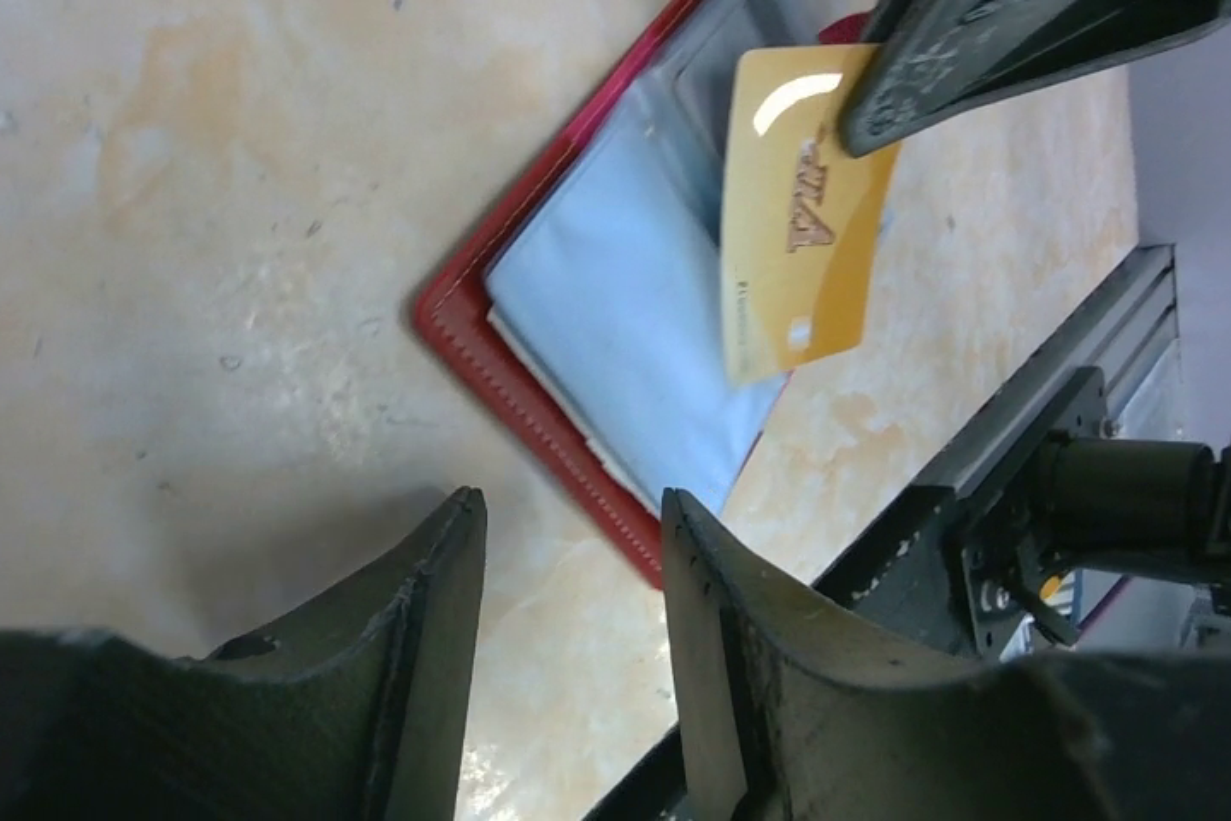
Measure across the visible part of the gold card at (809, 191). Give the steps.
Actual size ≈ 8.3 cm
Endpoints: (800, 363), (817, 47)
Size in the image = √((817 - 800)² + (363 - 47)²) = 316 px
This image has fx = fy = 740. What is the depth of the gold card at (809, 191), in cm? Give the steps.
Depth = focal length × actual size / size in the image = 740 × 8.3 / 316 = 19.4 cm
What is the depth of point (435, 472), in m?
0.15
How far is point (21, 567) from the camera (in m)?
0.11
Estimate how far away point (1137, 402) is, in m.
0.48
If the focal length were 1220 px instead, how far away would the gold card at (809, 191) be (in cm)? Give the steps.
Depth = focal length × actual size / size in the image = 1220 × 8.3 / 316 = 32.0 cm
